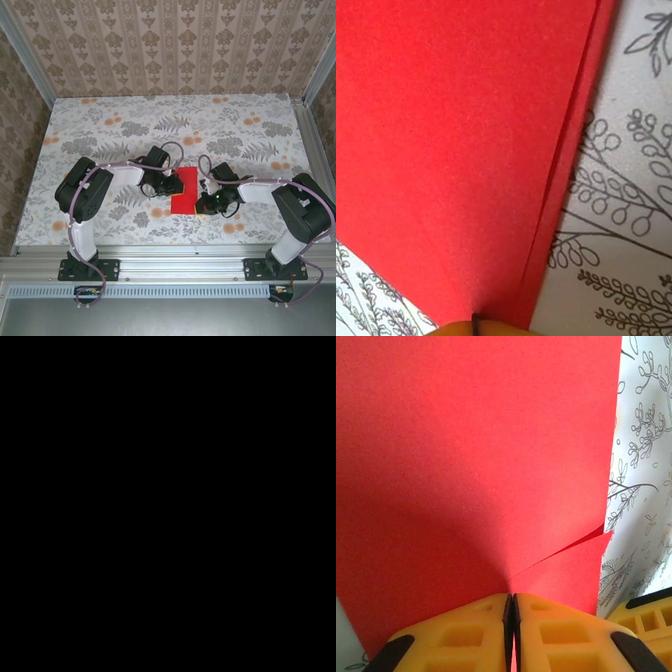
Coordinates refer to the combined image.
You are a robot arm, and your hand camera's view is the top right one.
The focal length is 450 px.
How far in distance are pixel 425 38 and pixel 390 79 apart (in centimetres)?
1.3

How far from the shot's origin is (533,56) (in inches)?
2.49

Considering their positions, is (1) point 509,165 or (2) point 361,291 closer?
(1) point 509,165

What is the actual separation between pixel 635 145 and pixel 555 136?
0.011 m

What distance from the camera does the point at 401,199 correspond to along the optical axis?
0.094 meters

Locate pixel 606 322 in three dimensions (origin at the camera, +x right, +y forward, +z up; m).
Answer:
(0.016, 0.072, -0.024)

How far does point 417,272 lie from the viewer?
100 mm

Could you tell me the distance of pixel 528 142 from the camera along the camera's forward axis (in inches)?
2.70

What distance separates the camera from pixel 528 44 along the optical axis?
6.3 centimetres

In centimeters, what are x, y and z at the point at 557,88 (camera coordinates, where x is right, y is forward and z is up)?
(0.7, 6.3, 1.1)

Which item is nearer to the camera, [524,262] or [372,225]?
[524,262]

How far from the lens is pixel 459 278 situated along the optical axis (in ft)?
0.297

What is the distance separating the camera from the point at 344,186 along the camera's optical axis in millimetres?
108

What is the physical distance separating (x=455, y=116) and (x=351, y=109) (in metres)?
0.031

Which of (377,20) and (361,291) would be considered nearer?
(377,20)

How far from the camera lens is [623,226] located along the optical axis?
0.065 meters

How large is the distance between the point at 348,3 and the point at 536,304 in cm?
6.6
